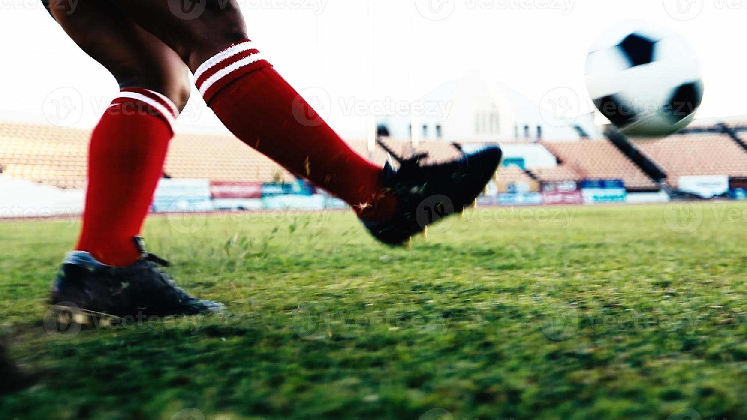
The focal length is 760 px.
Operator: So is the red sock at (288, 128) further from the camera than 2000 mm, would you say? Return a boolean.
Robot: false
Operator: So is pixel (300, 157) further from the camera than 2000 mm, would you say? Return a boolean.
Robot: false
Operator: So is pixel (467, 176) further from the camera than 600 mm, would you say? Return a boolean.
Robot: true
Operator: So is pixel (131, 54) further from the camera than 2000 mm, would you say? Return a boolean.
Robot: false
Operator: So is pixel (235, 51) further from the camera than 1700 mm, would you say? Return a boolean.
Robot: false
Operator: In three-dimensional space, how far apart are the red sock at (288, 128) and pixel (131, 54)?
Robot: The distance is about 0.28 m.
